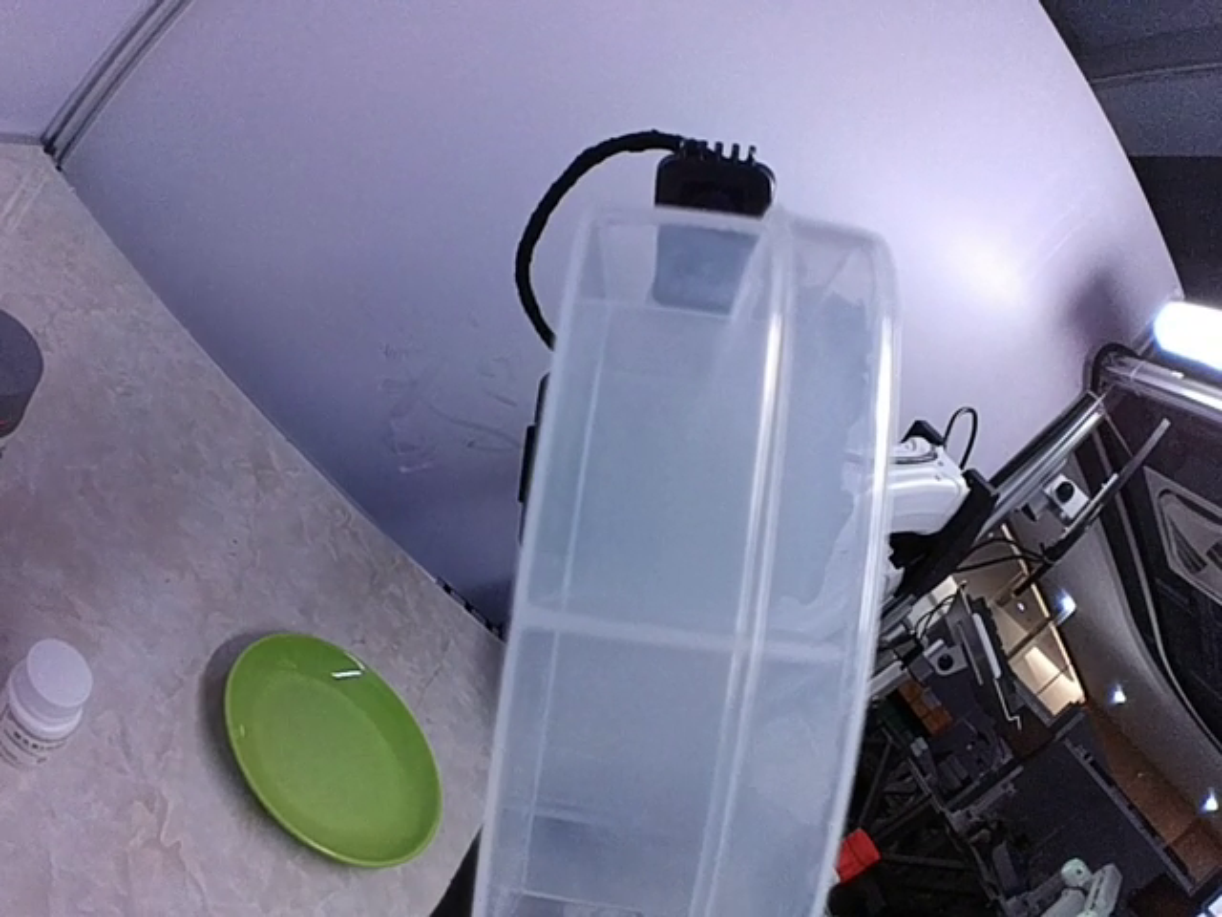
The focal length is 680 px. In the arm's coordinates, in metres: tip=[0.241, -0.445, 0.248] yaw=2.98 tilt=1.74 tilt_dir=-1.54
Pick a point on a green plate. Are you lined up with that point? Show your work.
Green plate: at (333, 753)
Where the gripper would land, going straight down: below the picture
Offset right in the picture ≈ 0.010 m
Offset up in the picture ≈ 0.221 m
Picture right, in the arm's axes = (cos(yaw), sin(yaw)) = (cos(2.98), sin(2.98)) = (-0.987, 0.161)
Picture up, in the arm's axes = (-sin(yaw), cos(yaw)) = (-0.161, -0.987)
Move = offset right × picture right + offset up × picture up = 0.010 × (-0.987, 0.161) + 0.221 × (-0.161, -0.987) = (-0.045, -0.217) m
Target = tip + move = (0.241, -0.445) + (-0.045, -0.217) = (0.196, -0.662) m
Length of the move = √((-0.045)² + (-0.217)²) = 0.222 m
Lined up (within 0.02 m)? 0.222 ≥ 0.02, so no
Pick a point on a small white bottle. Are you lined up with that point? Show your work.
Small white bottle: at (48, 686)
Where the gripper would land, going straight down: below the picture
Offset right in the picture ≈ -0.105 m
Offset up in the picture ≈ 0.069 m
Picture right, in the arm's axes = (cos(yaw), sin(yaw)) = (cos(2.98), sin(2.98)) = (-0.987, 0.161)
Picture up, in the arm's axes = (-sin(yaw), cos(yaw)) = (-0.161, -0.987)
Move = offset right × picture right + offset up × picture up = -0.105 × (-0.987, 0.161) + 0.069 × (-0.161, -0.987) = (0.093, -0.085) m
Target = tip + move = (0.241, -0.445) + (0.093, -0.085) = (0.334, -0.530) m
Length of the move = √(0.093² + (-0.085)²) = 0.126 m
Lined up (within 0.02 m)? 0.126 ≥ 0.02, so no
